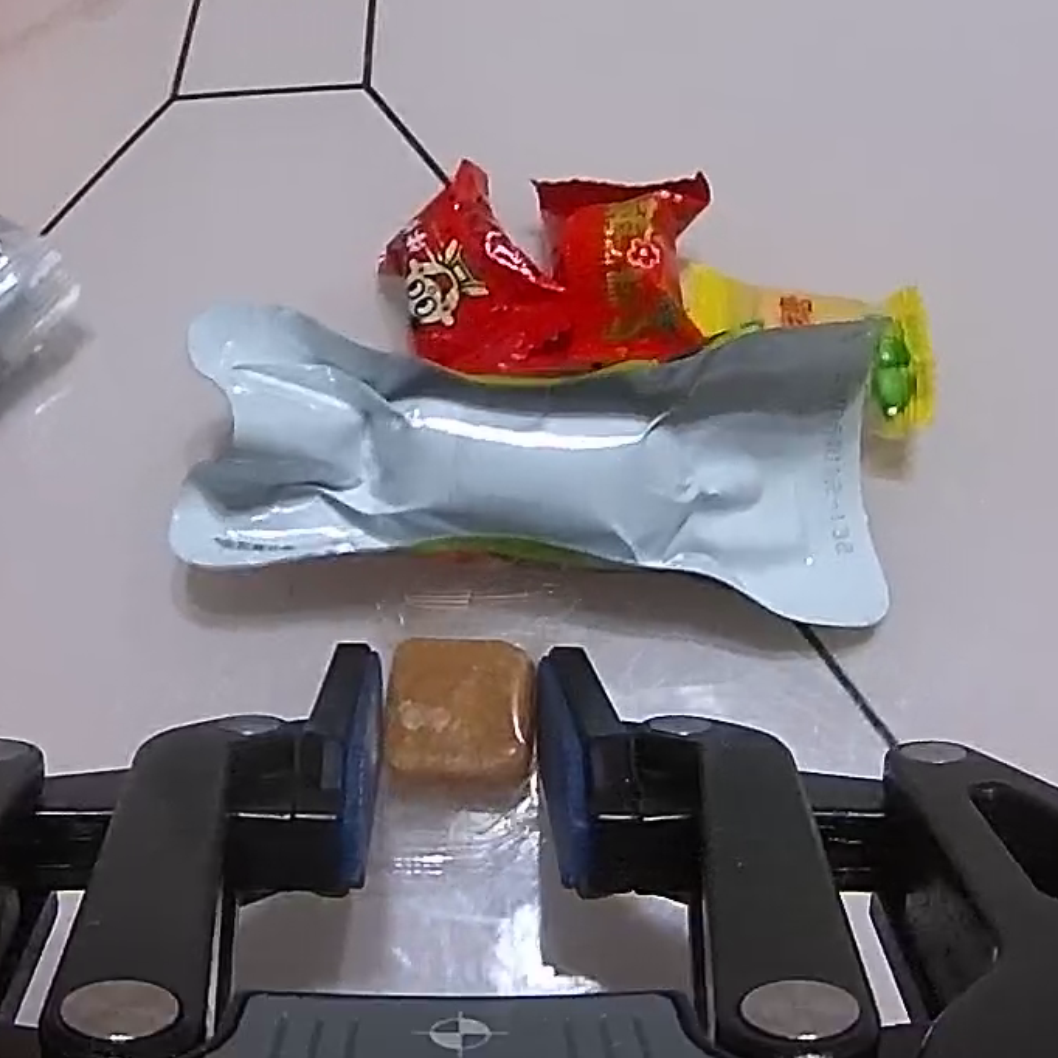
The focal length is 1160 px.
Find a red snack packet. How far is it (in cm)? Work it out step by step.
Position in the image: (481, 307)
Opposite edges: (411, 331), (528, 254)
Apparent span = √((528 - 411)² + (331 - 254)²) = 140 px
Actual span ≈ 2.4 cm
Depth = focal length × actual span / apparent span = 1160 × 2.4 / 140 = 19.9 cm
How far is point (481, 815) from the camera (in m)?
0.17
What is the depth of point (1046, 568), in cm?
18.5
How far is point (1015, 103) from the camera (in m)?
0.25
